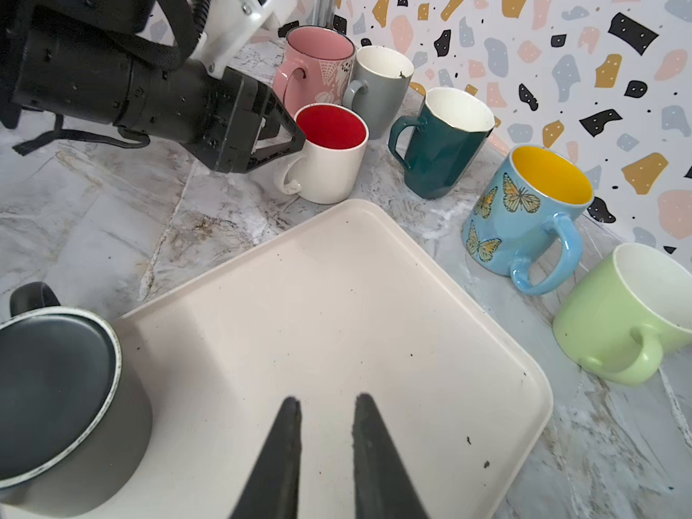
Q1. If the true camera distance of the pale green mug at (637,309) were mistakenly recorded as the distance of the pink mug at (312,75), would the recorded value for the pink mug at (312,75) be too high or too low?
A1. too low

Q2. If the outward handle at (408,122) is going to bump into the pale green mug at (637,309) by moving sideways, it has to move which way in the picture, left or right?
A2. right

Q3. In a mirrored copy of the camera image, which side of the pink mug at (312,75) would the pale green mug at (637,309) appear on: left or right?
A3. left

Q4. Would the pale green mug at (637,309) take up less of the picture if it were relocated to the pink mug at (312,75)'s position?
A4. yes

